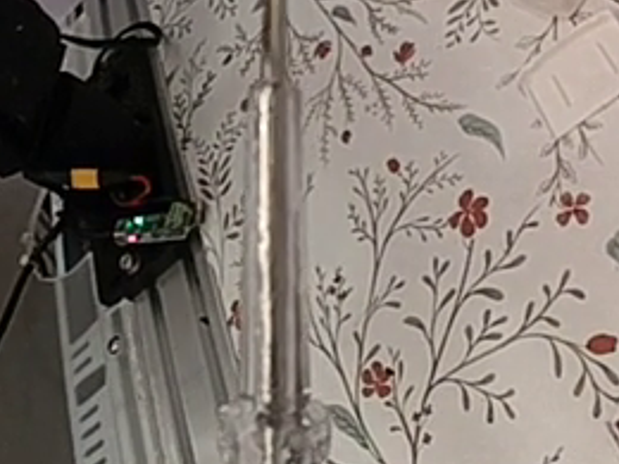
[request] How far away from the viewer does pixel (539, 55) sit? [cm]
[reply] Its depth is about 32.3 centimetres.
[request] How far away from the viewer does pixel (503, 127) sit? [cm]
[reply] Its depth is about 33.0 centimetres.
[request] How far away from the viewer does pixel (151, 310) sit? [cm]
[reply] Its depth is about 44.0 centimetres.
[request] How far away from the viewer does pixel (598, 431) sit? [cm]
[reply] Its depth is about 26.0 centimetres.
[request] How far away from the viewer does pixel (577, 67) sit? [cm]
[reply] Its depth is about 31.2 centimetres.
[request] How far away from the viewer does pixel (372, 115) sit? [cm]
[reply] Its depth is about 38.2 centimetres.
[request] If you measured straight from pixel (503, 127) to pixel (598, 431) with a ruler, what would you get? [cm]
[reply] approx 13.3 centimetres
[request] Judging from the image, how far is pixel (389, 193) from pixel (539, 55)? [cm]
[reply] They're about 9.0 centimetres apart.
